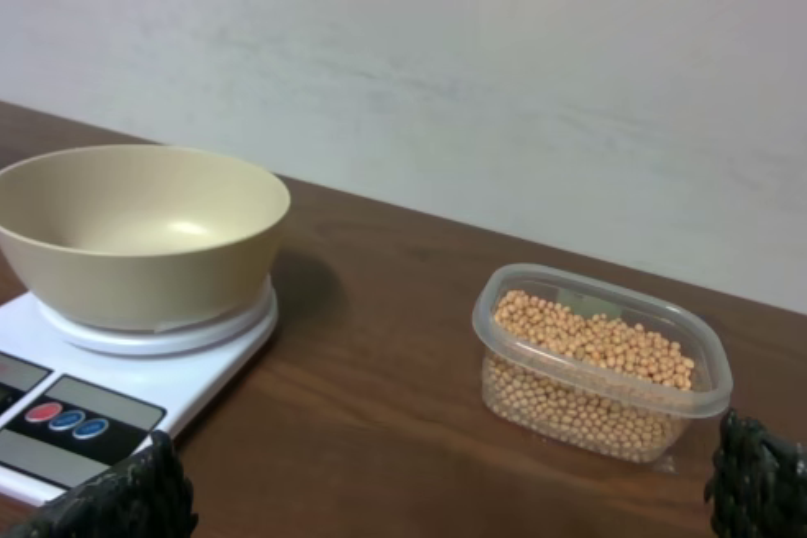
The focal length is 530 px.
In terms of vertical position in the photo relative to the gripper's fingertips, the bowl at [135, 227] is further up.
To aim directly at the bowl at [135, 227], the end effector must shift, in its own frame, down.
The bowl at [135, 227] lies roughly 14.9 inches from the fingertips.
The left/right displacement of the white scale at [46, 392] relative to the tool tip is 8.3 inches left.
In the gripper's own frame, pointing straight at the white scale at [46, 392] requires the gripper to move down.
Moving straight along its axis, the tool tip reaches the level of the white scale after 6.4 inches.
